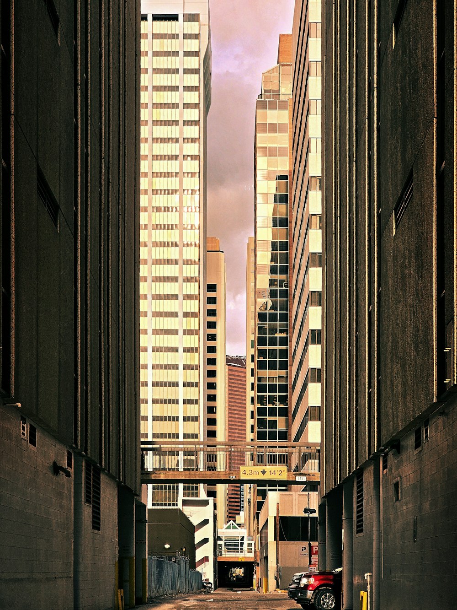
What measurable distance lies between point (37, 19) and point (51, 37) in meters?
2.01

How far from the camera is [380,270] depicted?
25.6m

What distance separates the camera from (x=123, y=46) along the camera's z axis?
39.2 meters

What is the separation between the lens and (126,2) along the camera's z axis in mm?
40938

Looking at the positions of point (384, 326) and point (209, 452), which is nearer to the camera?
point (384, 326)

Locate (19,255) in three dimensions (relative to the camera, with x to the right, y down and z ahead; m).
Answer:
(-4.04, -0.96, 18.06)

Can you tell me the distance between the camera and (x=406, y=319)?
20281mm

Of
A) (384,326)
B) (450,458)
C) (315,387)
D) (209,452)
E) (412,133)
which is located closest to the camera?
(450,458)

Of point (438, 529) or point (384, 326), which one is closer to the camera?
point (438, 529)

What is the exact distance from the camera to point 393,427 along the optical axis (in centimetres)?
2230

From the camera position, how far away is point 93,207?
29812 mm

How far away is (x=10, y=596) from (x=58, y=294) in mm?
7719

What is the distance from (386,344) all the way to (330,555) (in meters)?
25.5

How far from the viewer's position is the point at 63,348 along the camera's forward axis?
77.6ft

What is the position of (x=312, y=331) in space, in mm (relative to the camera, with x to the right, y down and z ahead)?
(7042, 2188, 78375)

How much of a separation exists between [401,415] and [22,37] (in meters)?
11.4

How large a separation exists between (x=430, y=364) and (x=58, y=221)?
10426 mm

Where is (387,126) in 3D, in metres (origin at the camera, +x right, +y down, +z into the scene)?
(4.01, -4.48, 23.50)

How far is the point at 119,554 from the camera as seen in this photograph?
144 ft

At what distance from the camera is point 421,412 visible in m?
18.2

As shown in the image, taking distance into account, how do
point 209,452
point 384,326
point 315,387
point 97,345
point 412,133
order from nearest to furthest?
point 412,133 → point 384,326 → point 97,345 → point 209,452 → point 315,387

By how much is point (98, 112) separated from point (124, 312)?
9689 millimetres

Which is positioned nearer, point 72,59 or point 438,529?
point 438,529
